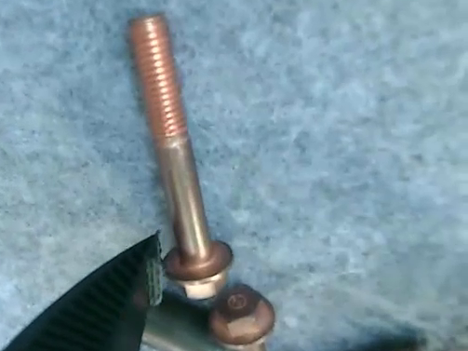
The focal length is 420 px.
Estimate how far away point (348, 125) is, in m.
0.102
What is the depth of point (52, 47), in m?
0.106
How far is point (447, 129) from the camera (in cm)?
9.8
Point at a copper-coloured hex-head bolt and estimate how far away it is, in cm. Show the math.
Position in the image: (197, 263)
Edges: (160, 15), (204, 298)
Span in pixels = √((204 − 160)² + (298 − 15)²) = 286 px
True span ≈ 7.6 cm
Depth = focal length × true span ÷ span in pixels = 420 × 7.6 ÷ 286 = 11.2 cm
